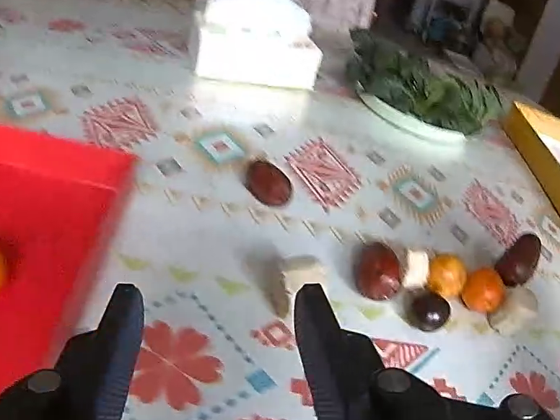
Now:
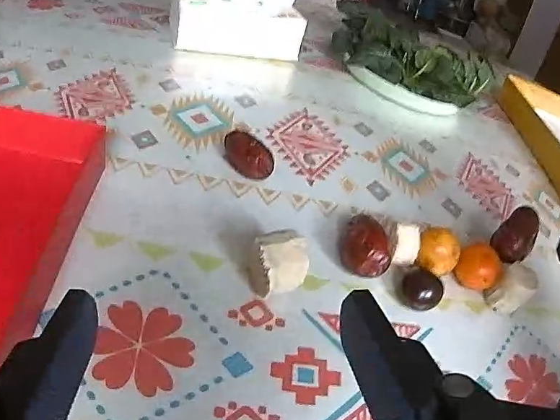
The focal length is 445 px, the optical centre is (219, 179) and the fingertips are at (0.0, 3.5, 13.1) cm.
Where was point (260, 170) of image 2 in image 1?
[279, 198]
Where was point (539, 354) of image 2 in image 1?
[539, 372]
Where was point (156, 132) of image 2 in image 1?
[179, 159]
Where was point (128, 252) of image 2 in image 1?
[156, 276]
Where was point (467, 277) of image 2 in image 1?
[473, 300]
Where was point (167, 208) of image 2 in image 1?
[192, 233]
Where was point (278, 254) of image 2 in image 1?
[298, 279]
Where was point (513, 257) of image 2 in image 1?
[516, 281]
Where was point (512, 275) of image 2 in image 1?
[514, 298]
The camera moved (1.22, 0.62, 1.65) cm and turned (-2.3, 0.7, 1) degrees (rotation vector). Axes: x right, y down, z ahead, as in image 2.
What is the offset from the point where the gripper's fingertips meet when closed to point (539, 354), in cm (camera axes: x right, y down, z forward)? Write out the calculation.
In image 1: (539, 372)
Lens distortion: too large to triangulate
Depth by eye ≈ 22.7 cm
Right of the camera ≈ 21.7 cm
Down from the camera ≈ 11.9 cm
Offset = (right, down, depth) − fingertips = (21.7, 11.9, 22.7) − (0.0, 3.5, 13.1) = (21.7, 8.4, 9.6) cm
Would closing now pinch that exact spot? no
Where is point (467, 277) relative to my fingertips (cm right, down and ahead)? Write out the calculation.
In image 1: (473, 300)
Lens distortion: too large to triangulate
Depth by eye ≈ 25.5 cm
Right of the camera ≈ 16.3 cm
Down from the camera ≈ 6.4 cm
Offset = (right, down, depth) − fingertips = (16.3, 6.4, 25.5) − (0.0, 3.5, 13.1) = (16.3, 2.9, 12.4) cm
Would closing now pinch that exact spot? no
